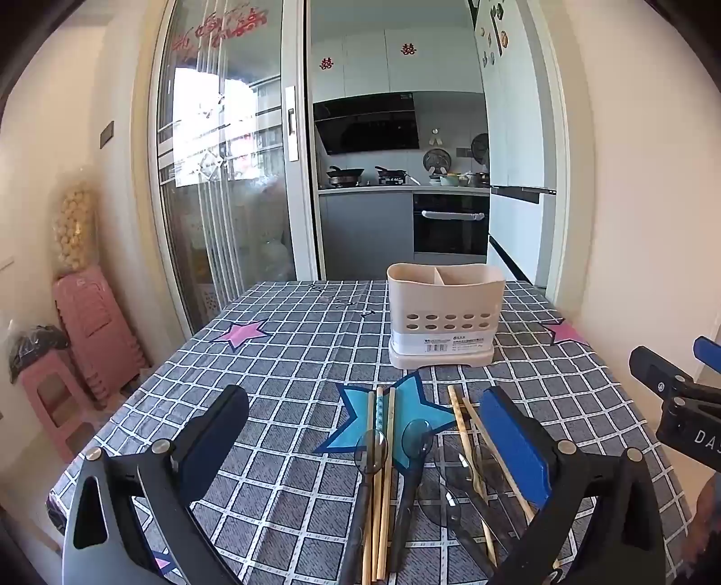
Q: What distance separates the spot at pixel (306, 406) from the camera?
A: 323 mm
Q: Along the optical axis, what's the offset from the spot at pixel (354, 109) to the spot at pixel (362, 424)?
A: -1643 mm
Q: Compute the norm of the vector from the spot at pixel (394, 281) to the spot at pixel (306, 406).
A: 187 mm
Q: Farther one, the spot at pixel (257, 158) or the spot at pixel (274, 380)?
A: the spot at pixel (257, 158)
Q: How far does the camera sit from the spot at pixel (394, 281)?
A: 332 mm
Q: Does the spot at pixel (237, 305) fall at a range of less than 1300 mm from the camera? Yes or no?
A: yes
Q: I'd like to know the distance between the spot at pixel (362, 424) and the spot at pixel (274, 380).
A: 149 mm
